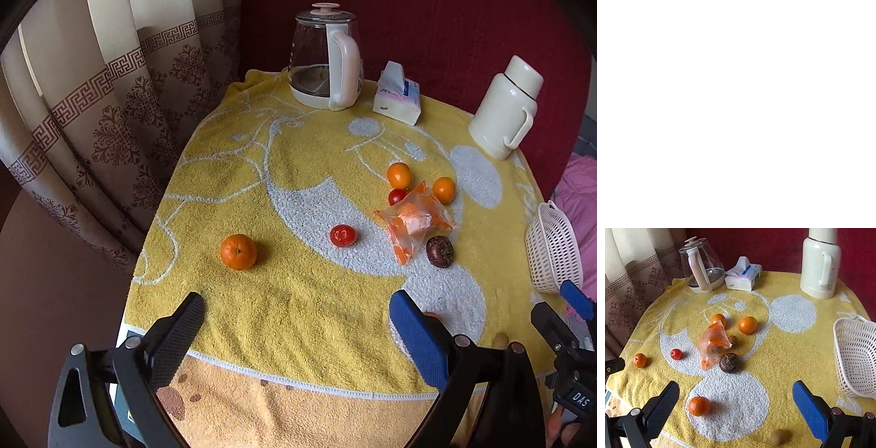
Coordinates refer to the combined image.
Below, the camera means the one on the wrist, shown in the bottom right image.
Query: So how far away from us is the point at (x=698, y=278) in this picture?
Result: around 380 mm
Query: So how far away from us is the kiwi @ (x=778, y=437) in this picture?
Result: around 159 mm
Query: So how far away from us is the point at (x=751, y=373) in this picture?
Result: around 260 mm
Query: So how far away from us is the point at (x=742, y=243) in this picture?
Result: around 788 mm
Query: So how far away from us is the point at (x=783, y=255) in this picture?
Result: around 747 mm
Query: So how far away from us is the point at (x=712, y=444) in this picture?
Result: around 175 mm
